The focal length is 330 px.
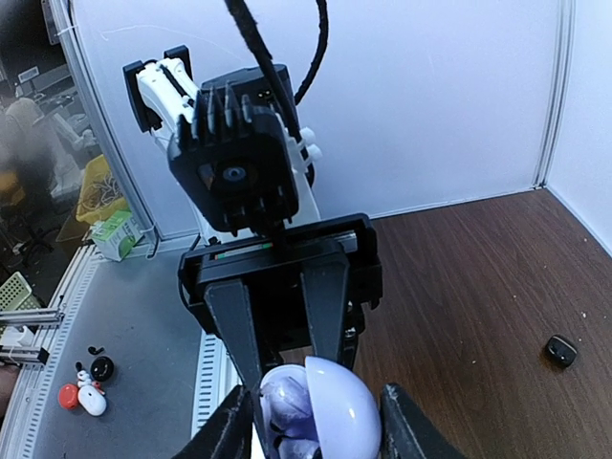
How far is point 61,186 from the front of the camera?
102.1 centimetres

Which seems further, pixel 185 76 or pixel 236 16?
pixel 185 76

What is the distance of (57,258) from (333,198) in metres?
2.598

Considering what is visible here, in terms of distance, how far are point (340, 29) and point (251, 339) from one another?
21.77 inches

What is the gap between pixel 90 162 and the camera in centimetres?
90.3

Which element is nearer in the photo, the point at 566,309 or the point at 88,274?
the point at 566,309

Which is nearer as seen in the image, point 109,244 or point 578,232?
point 578,232

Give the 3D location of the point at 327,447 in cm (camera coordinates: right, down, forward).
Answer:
(0.5, 6.2, 7.7)

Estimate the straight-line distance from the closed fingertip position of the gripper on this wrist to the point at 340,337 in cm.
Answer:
3.1

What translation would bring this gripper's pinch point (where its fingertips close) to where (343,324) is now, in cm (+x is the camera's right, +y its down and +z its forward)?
(1.1, -1.7, 2.9)

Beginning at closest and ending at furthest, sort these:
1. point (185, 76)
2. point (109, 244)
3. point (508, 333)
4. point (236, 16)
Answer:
point (236, 16) < point (185, 76) < point (508, 333) < point (109, 244)

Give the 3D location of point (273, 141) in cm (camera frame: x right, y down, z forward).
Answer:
(-1.1, -2.4, 8.9)

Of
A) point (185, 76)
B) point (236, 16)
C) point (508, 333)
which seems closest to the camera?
point (236, 16)

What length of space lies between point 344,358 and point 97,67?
2.168ft

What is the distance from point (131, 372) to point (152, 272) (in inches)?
9.72

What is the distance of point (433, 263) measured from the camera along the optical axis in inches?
22.37

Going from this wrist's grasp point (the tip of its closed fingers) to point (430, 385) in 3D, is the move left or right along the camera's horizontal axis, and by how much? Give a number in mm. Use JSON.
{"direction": "right", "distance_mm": 166}

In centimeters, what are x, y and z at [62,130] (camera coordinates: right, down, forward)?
(-92.6, -36.2, 92.6)

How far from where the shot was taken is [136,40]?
0.463m

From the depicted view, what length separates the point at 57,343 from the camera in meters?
0.513

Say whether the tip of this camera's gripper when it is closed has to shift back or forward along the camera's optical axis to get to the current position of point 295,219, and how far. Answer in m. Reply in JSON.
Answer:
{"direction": "forward", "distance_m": 0.102}

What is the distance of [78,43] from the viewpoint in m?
0.432

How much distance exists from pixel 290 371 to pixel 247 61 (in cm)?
55.3

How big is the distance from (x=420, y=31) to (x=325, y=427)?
63.6 centimetres

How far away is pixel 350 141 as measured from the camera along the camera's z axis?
63.8 cm

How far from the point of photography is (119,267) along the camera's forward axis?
68.3cm

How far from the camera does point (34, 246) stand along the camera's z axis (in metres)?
2.294
